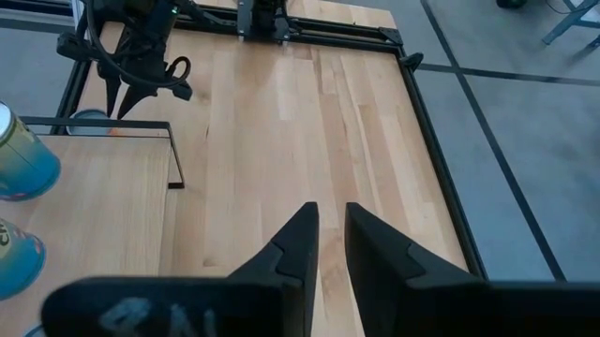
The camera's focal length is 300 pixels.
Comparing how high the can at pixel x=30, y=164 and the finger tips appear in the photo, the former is higher.
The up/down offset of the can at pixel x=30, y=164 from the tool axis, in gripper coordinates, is 5 centimetres down.
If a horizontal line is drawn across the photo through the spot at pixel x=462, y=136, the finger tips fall below it.
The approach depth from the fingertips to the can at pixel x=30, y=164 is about 19 centimetres.
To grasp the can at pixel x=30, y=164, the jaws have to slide left.
